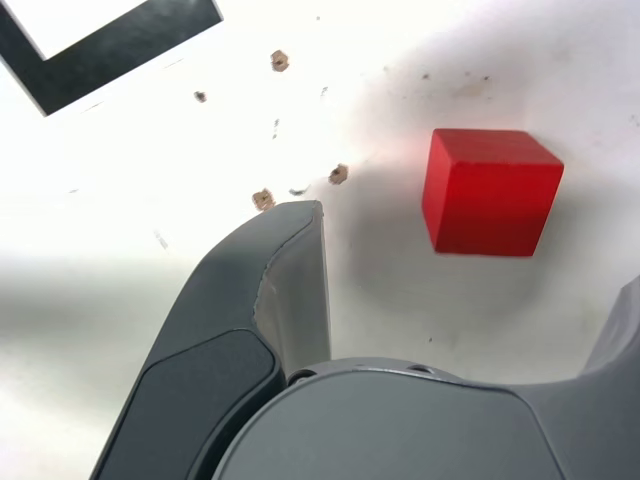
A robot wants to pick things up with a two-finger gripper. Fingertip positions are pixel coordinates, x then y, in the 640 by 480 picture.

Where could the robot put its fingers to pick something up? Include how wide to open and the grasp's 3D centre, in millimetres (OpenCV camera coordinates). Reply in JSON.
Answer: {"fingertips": [[379, 204], [581, 150]], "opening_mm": 85, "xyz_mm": [68, -26, 168]}

